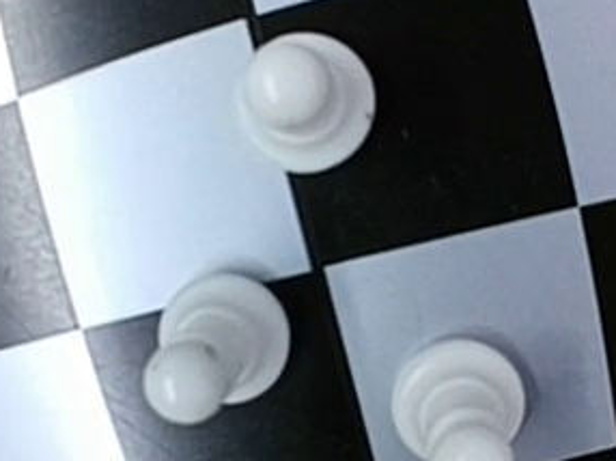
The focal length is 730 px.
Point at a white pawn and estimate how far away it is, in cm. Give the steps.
Position in the image: (459, 393)
Opposite edges: (417, 454), (521, 380)
Span in pixels = sqrt((521 - 417)^2 + (454 - 380)^2) = 128 px
Actual span: about 1.5 cm
Distance from the camera = focal length * actual span / span in pixels = 730 * 1.5 / 128 = 8.6 cm
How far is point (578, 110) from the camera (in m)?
0.081
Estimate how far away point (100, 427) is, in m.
0.095
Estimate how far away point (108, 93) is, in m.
0.085
